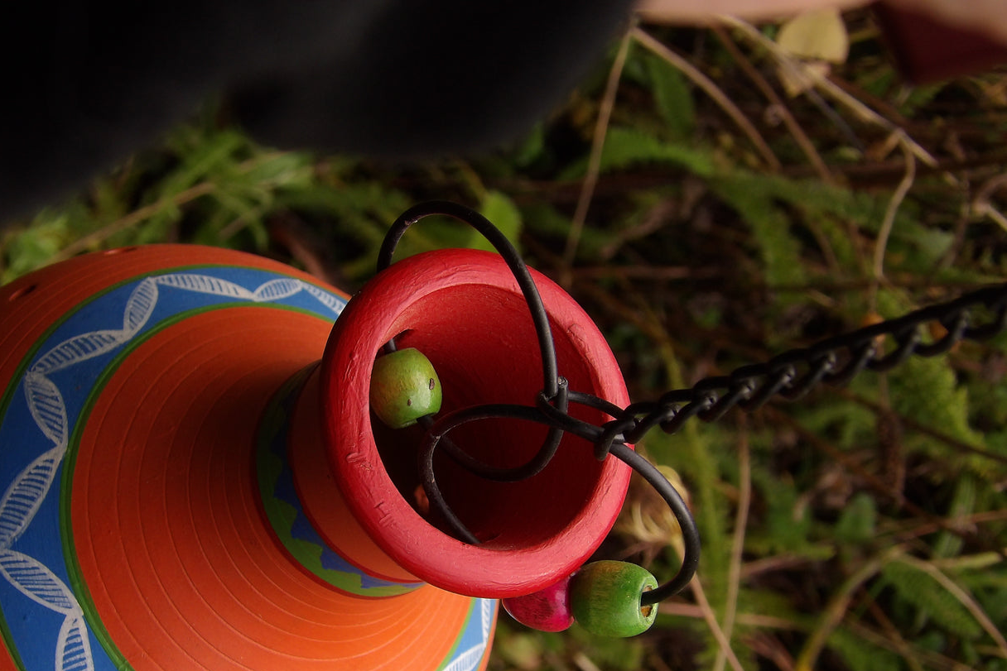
the dried leaf located at (812, 48), width
A. 0.046 metres
B. 0.024 metres
B
Does the red painted rim located at (362, 453) measure less than 0.02 metres from side to side?
A. No
B. Yes
A
Please compute the straight-line distance between the green wooden bead located at (612, 598) and the red painted rim located at (362, 453).
A. 0.022 metres
B. 0.095 metres
C. 0.045 metres
D. 0.010 metres
C
Quick one: the dried leaf located at (812, 48) or the green wooden bead located at (612, 598), which is farther out from the camera?
A. the green wooden bead
B. the dried leaf
B
The green wooden bead located at (612, 598): how wide?
0.012 metres.
